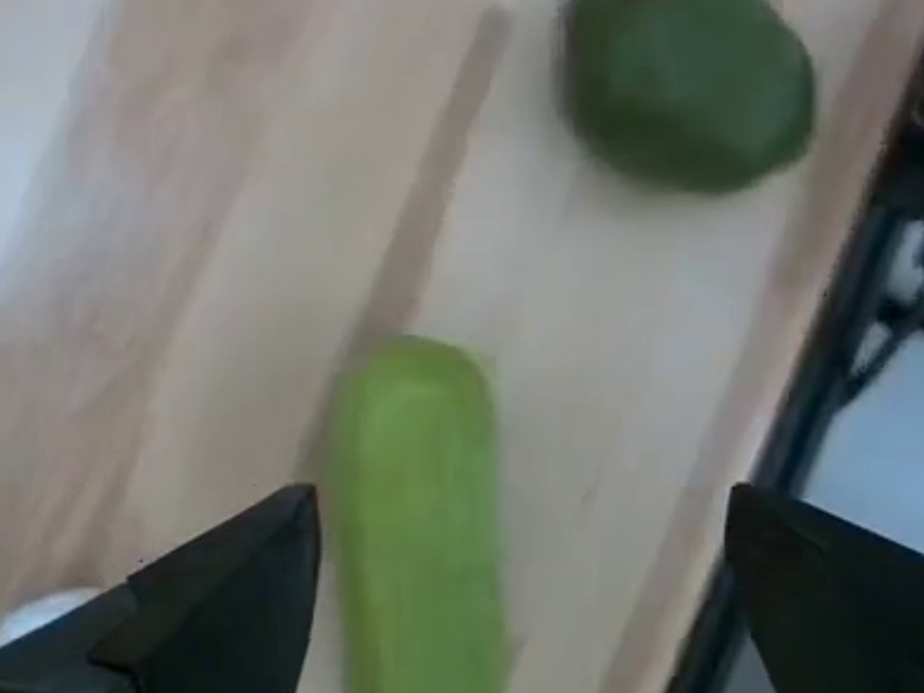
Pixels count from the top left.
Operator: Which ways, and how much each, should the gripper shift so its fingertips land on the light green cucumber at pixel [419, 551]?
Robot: 1.9 cm left; 4.8 cm down; 7.0 cm forward
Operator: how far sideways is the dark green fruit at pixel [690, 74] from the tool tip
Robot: 4.9 cm right
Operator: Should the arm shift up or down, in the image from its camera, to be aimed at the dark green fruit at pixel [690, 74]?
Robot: up
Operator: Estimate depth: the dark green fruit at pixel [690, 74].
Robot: approx. 19.4 cm
